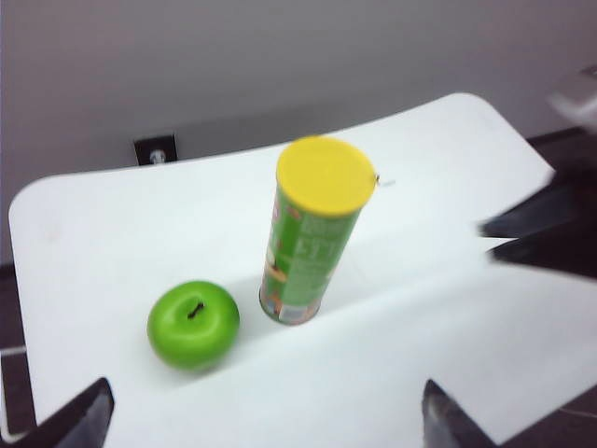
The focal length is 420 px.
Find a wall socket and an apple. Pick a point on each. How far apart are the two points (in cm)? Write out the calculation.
Wall socket: pixel (156, 149), depth ~ 99.5 cm
Apple: pixel (192, 324), depth ~ 36.4 cm
Difference in the image plane ~ 36.5 cm
Depth difference = 99.5 - 36.4 = 63.1 cm
Total distance = sqrt(difference in the image plane**2 + depth difference**2) = sqrt(36.5**2 + 63.1**2) = 72.9 cm
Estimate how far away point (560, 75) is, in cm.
146.0
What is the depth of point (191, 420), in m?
0.380
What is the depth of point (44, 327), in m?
0.408
